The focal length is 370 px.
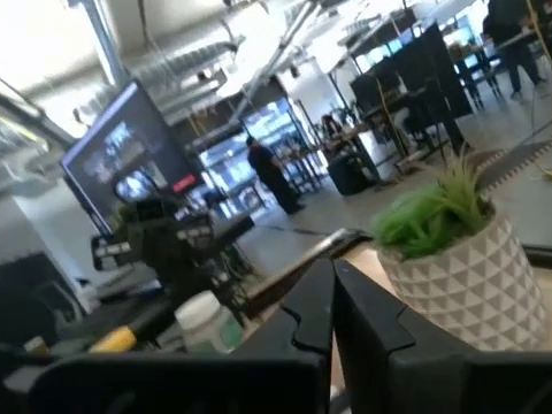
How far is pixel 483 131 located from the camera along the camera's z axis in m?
4.560

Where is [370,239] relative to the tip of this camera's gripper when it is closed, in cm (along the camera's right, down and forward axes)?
(19.8, 5.5, 72.0)

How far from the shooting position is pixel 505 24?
9.737 feet

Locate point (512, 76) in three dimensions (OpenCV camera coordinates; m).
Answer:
(2.741, -1.513, 4.113)

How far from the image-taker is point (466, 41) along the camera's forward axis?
4.682 m

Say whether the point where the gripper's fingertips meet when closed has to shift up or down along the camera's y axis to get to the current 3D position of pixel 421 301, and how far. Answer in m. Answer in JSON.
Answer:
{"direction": "down", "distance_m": 0.070}

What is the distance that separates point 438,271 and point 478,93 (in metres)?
5.261

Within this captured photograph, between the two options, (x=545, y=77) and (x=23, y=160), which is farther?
(x=23, y=160)

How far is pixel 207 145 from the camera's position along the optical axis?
238.00 inches

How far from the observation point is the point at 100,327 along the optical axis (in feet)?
3.737

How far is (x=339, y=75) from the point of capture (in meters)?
5.694

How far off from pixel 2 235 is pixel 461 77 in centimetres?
626.5

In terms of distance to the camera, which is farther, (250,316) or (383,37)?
(383,37)

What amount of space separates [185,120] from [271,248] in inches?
99.87

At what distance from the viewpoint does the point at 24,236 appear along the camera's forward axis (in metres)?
5.126

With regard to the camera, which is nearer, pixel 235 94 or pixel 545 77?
pixel 545 77

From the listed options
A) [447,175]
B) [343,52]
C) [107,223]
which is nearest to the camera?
[447,175]

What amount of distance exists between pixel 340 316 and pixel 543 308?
0.356 metres

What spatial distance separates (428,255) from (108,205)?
1.352m

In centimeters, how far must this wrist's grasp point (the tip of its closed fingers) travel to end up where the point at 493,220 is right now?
27.7

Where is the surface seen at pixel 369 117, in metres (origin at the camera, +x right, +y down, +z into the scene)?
(1.349, -1.272, 5.248)

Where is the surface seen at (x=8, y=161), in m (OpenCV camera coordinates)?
(-3.539, -0.602, 5.160)

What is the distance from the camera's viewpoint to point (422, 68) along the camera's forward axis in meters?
4.689

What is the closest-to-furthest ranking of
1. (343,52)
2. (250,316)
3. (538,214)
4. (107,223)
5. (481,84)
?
(250,316) → (107,223) → (538,214) → (481,84) → (343,52)

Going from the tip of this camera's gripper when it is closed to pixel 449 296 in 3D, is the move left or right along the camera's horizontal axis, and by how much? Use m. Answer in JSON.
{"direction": "right", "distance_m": 0.137}

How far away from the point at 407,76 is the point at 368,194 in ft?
5.468

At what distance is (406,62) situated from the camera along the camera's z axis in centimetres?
482.6
